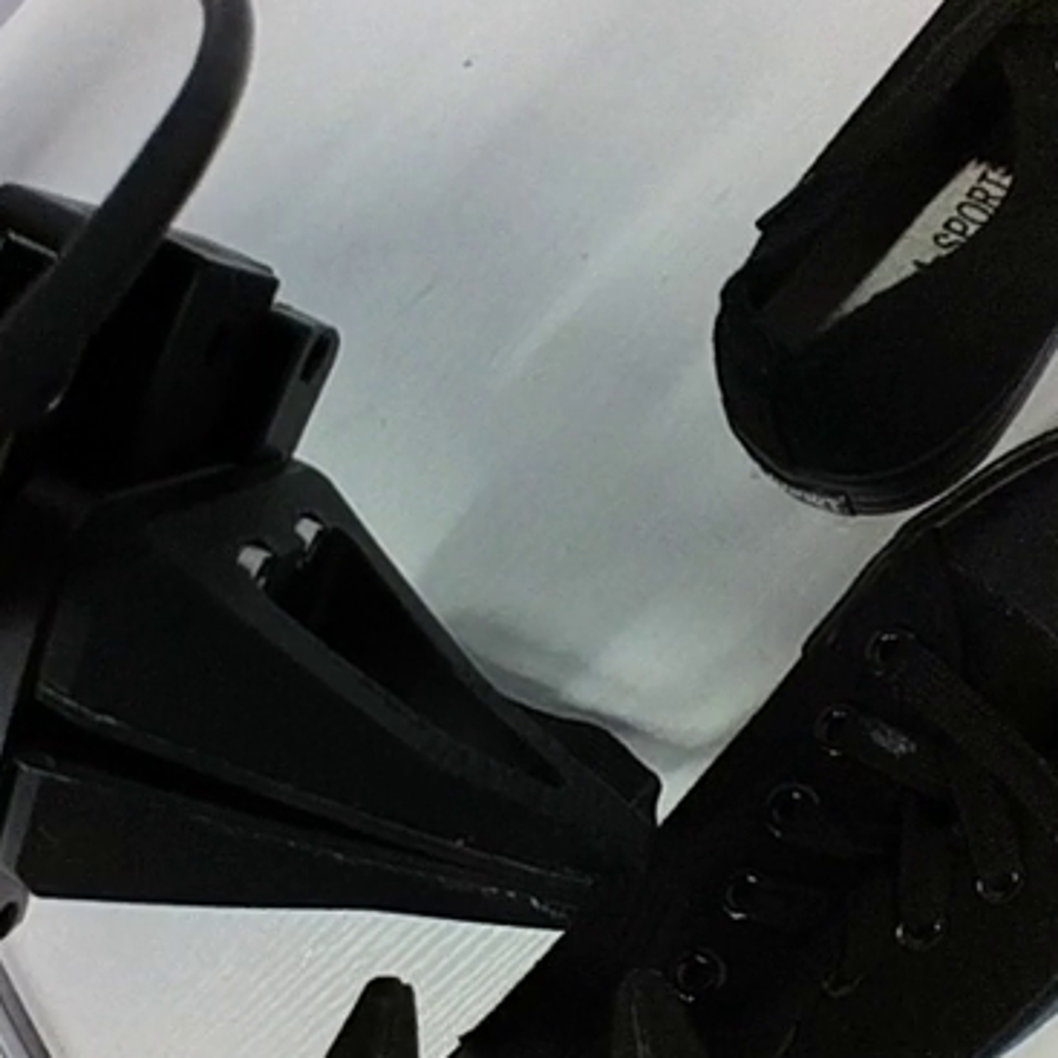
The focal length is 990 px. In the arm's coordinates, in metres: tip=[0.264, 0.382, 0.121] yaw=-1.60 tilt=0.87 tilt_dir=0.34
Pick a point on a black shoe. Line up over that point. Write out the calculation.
Black shoe: pixel (984, 774)
Going straight down, the gripper lands at: (697, 939)
Gap right in the picture ≈ 0.049 m
Gap up in the picture ≈ 0.024 m
Picture right, in the arm's axes = (cos(yaw), sin(yaw)) = (cos(-1.60), sin(-1.60)) = (-0.029, -1.000)
Picture up, in the arm's axes = (-sin(yaw), cos(yaw)) = (1.000, -0.029)
Move = gap right × picture right + gap up × picture up = 0.049 × (-0.029, -1.000) + 0.024 × (1.000, -0.029) = (0.023, -0.050) m
New position = tip + move = (0.264, 0.382) + (0.023, -0.050) = (0.287, 0.332) m
Distance to move = √(0.023² + (-0.050)²) = 0.055 m
Already lined up (within 0.02 m)? 0.055 ≥ 0.02, so no
